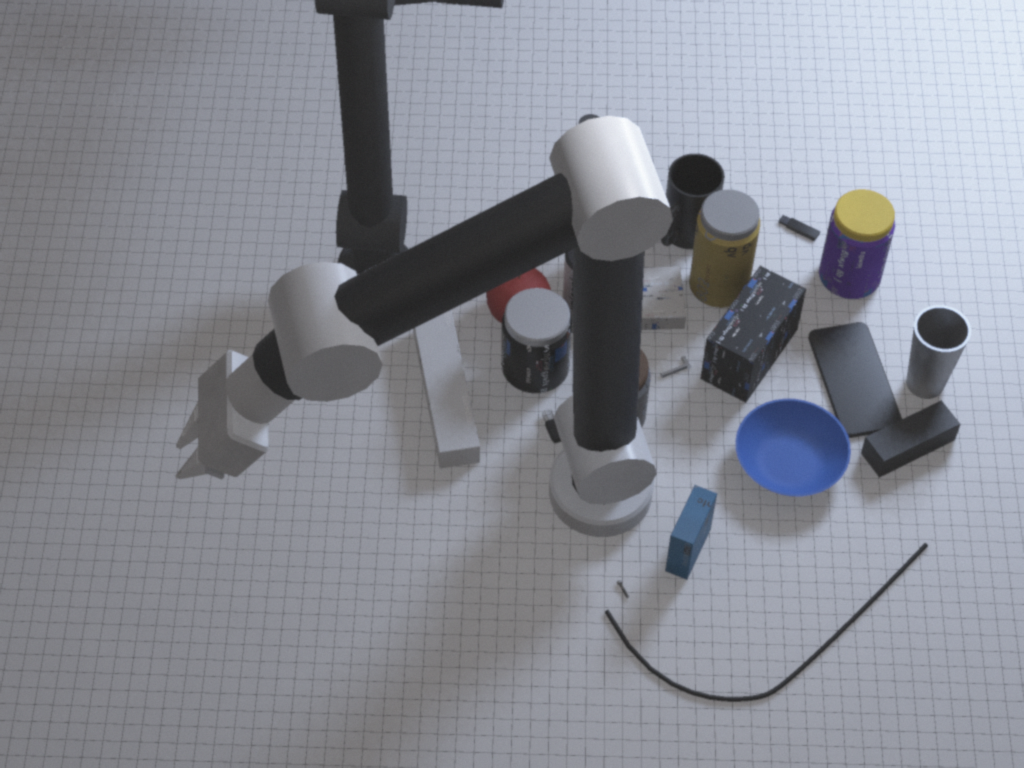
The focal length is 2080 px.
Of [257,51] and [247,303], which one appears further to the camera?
[257,51]

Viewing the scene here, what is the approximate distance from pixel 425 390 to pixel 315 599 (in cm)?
29.9

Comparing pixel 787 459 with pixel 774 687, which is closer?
pixel 774 687

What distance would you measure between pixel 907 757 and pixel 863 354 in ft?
1.718

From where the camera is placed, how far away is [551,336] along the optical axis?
2415 millimetres

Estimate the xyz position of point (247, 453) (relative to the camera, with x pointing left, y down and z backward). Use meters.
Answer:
(0.261, 0.069, -2.053)

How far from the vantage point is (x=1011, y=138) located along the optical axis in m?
2.738

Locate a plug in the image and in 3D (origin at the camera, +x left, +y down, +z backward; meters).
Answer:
(799, 227), at (-0.365, -0.199, -2.642)

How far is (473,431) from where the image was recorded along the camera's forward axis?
243.2cm

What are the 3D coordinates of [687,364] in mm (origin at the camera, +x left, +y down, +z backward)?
(-213, -24, -2524)

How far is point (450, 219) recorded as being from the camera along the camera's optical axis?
2.652 metres

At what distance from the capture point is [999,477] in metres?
2.447

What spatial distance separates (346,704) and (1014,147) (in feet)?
3.812

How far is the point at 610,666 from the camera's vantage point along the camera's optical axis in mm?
2305

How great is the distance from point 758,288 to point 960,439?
0.300 meters

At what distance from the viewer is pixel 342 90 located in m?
2.293

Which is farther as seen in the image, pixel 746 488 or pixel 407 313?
pixel 746 488

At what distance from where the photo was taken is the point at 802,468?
244.6cm
